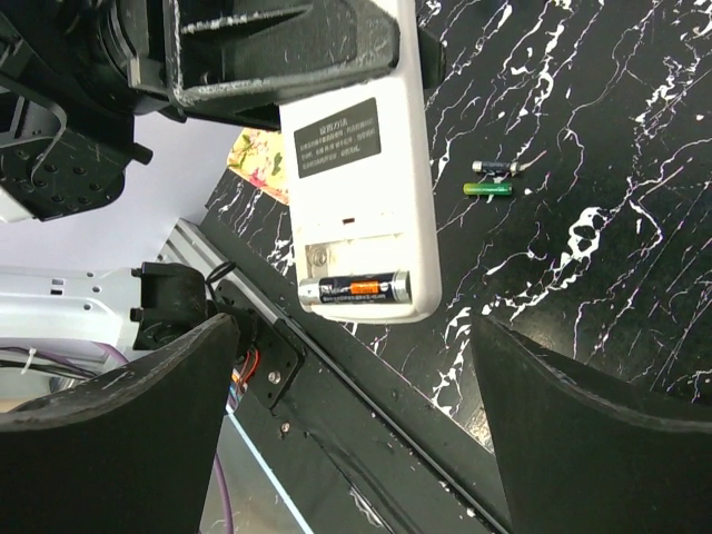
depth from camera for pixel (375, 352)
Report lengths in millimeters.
418mm
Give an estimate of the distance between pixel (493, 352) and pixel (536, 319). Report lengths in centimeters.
23.3cm
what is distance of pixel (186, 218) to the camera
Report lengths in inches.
28.9in
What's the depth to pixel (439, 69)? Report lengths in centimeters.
13.6cm
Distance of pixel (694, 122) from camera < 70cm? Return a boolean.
true
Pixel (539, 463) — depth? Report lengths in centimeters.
9.5cm
